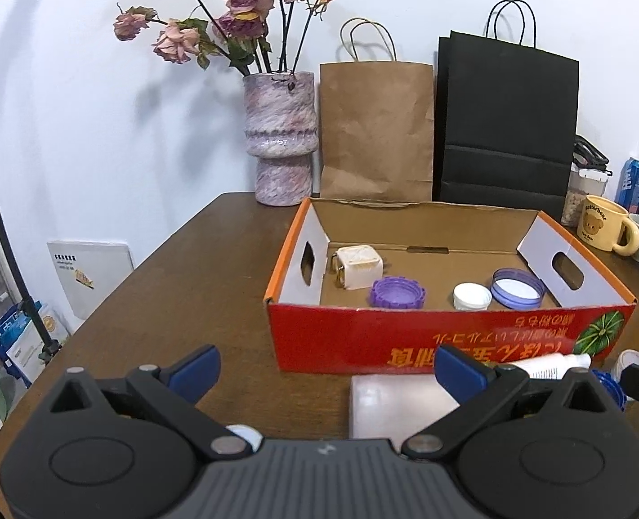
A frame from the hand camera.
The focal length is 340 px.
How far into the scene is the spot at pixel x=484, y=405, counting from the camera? It's about 7.1 cm away.
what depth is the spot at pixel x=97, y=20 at It's 54.8 cm away.
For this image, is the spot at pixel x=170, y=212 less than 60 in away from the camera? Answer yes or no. yes
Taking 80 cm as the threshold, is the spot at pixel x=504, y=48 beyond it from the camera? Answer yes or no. no
